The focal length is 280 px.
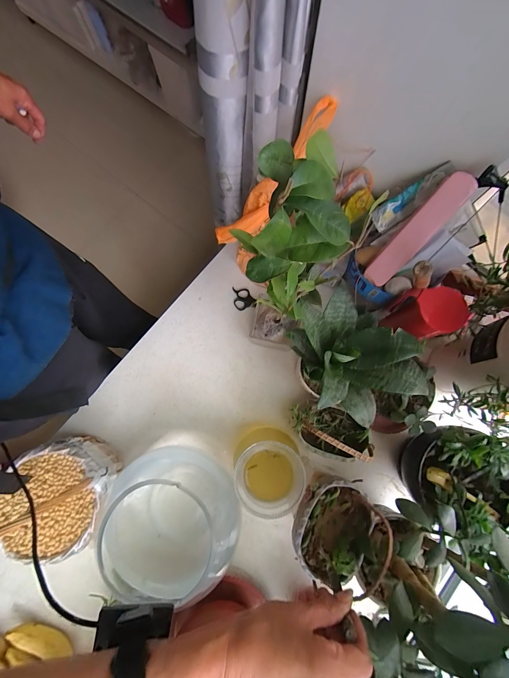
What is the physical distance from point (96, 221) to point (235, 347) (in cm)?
123.1

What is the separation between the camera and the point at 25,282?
0.326 metres

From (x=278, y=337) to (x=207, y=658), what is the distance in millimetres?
438

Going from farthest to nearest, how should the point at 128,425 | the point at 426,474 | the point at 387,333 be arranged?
the point at 128,425 > the point at 426,474 > the point at 387,333

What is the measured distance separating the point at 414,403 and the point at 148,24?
5.784ft

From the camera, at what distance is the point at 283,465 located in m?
0.489

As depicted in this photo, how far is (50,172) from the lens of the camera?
1361mm

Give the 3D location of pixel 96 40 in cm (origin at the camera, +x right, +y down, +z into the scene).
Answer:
(-86.5, -163.8, 155.4)

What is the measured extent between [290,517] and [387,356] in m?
0.400

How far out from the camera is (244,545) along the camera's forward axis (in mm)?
584

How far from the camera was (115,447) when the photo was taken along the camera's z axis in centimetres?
60.3

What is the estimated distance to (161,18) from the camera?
118.5cm

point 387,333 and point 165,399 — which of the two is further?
point 165,399

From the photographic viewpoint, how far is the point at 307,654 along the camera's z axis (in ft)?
0.740

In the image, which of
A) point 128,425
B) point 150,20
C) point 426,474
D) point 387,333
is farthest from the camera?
point 150,20

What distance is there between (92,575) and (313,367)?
600 mm

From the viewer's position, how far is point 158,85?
1.466 meters

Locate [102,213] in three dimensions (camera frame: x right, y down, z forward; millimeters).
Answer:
(-782, -642, 1454)

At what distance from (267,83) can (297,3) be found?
101 mm

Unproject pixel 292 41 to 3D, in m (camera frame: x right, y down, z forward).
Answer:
(0.057, -0.448, 0.426)

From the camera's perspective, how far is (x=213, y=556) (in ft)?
1.505

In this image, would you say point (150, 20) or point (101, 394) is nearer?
point (101, 394)

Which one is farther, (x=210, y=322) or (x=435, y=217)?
(x=210, y=322)
